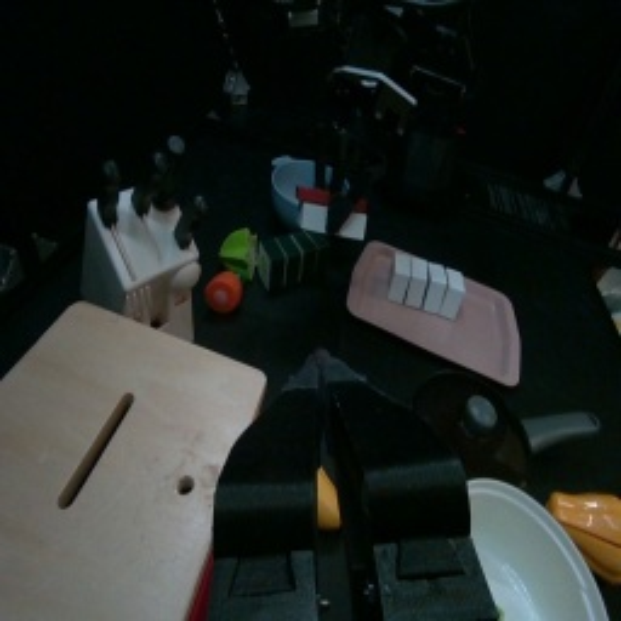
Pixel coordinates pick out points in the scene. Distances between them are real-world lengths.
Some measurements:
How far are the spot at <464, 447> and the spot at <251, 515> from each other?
15.9 inches
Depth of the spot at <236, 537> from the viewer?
2.4 inches
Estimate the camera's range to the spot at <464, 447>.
16.3 inches
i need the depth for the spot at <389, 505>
2.4 inches
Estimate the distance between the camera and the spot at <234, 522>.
2.4 inches
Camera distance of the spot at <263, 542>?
2.4 inches
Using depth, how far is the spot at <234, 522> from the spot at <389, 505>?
1.0 inches
